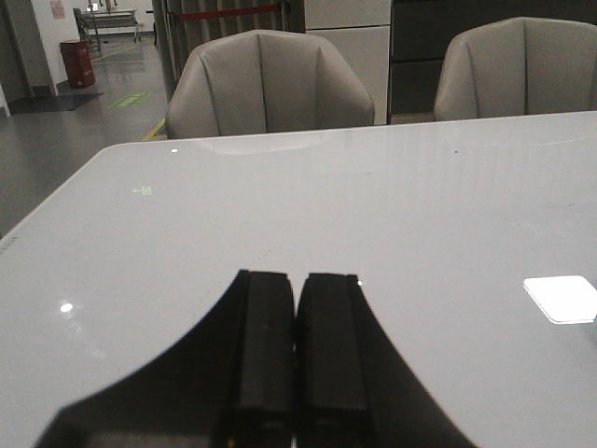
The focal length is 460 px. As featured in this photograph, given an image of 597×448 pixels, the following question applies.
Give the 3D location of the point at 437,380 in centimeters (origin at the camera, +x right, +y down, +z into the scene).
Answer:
(9.1, 11.7, 30.5)

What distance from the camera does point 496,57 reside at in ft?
2.95

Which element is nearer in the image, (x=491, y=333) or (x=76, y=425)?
(x=76, y=425)

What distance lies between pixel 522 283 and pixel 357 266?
5.56 inches

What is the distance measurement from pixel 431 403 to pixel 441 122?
0.82 m

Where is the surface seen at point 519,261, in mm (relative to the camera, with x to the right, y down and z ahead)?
(200, 53, 420)

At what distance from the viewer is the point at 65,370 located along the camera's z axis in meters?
0.34

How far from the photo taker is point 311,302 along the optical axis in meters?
0.10

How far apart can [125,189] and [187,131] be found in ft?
0.94

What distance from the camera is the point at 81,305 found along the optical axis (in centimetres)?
40.3

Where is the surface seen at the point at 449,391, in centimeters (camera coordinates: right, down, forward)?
(9.6, 12.1, 29.7)

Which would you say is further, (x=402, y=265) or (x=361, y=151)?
(x=361, y=151)

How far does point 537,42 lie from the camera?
92.1 centimetres

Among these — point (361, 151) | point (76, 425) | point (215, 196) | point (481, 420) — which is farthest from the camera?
point (361, 151)

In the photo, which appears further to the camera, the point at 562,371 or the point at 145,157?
the point at 145,157

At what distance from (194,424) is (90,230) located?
1.688 ft

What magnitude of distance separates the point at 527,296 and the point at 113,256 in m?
0.39

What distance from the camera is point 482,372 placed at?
30.8 cm

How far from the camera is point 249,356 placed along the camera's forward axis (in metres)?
0.08

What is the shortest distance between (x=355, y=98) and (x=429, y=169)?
0.32m

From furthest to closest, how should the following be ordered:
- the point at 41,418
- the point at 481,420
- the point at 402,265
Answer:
the point at 402,265 > the point at 41,418 > the point at 481,420

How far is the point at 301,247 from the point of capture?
473mm

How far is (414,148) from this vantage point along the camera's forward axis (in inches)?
28.38
